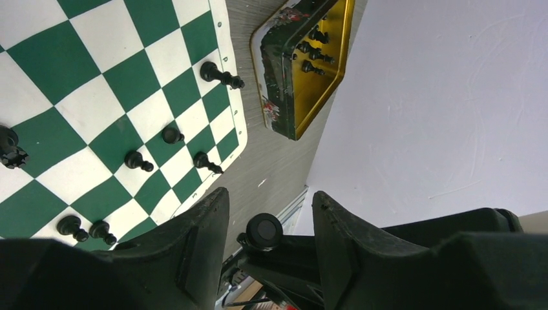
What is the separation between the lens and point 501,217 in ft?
0.39

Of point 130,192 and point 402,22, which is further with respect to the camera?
point 402,22

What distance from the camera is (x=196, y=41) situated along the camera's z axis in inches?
9.69

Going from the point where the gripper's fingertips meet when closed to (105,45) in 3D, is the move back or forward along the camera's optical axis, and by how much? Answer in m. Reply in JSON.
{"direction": "forward", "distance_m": 0.033}

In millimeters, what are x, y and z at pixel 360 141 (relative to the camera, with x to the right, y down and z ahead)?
(222, -40, 713)

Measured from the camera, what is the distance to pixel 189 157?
30.9 cm

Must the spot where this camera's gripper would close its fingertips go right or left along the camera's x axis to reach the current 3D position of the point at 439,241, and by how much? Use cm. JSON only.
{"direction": "right", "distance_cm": 7.8}

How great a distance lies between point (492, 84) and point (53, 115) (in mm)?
688

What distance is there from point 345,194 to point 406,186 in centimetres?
16.2

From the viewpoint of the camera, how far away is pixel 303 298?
15.3 cm

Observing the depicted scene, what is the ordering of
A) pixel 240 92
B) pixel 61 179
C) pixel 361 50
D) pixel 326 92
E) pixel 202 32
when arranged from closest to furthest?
pixel 61 179
pixel 202 32
pixel 240 92
pixel 326 92
pixel 361 50

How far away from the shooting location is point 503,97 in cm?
54.1

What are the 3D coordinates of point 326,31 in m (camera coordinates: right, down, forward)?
(0.078, -0.188, 0.416)

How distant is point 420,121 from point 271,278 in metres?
0.60

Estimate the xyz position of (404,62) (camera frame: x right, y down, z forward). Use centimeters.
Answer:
(28.7, -20.7, 60.7)

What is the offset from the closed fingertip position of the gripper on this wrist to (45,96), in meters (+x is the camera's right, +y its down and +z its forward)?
(-0.135, -0.054, 0.017)

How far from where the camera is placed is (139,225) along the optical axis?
28.6cm

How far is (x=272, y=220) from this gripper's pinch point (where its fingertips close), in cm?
1.9

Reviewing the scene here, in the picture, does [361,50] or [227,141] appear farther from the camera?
[361,50]

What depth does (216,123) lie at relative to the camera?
0.32 meters

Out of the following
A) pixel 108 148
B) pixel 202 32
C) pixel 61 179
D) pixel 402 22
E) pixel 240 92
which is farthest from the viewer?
pixel 402 22

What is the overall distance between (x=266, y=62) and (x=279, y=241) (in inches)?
9.48

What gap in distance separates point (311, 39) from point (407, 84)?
12.29 inches

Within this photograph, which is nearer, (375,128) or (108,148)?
(108,148)

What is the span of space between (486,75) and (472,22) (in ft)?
0.35

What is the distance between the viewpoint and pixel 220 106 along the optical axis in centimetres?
31.7

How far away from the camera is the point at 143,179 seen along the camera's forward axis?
0.866ft
